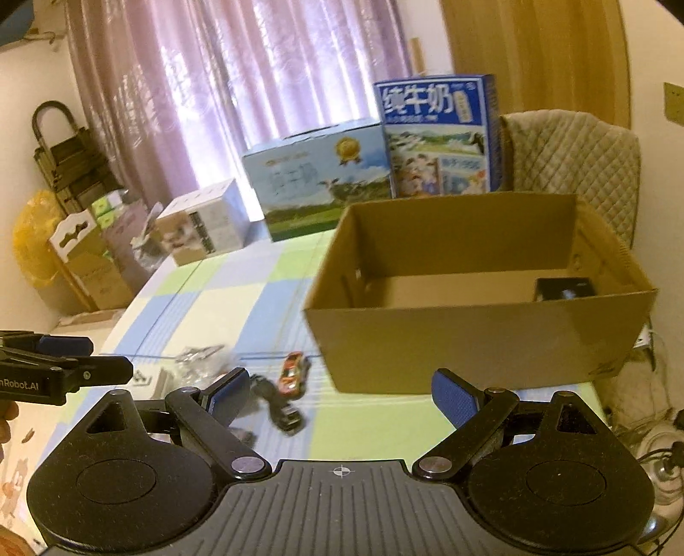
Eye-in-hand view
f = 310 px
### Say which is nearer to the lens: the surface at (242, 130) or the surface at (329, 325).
The surface at (329, 325).

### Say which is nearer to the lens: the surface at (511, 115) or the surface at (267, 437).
The surface at (267, 437).

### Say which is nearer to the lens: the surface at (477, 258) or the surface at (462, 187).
The surface at (477, 258).

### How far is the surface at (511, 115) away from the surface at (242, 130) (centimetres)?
125.7 cm.

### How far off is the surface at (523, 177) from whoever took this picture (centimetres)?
57.3 cm.

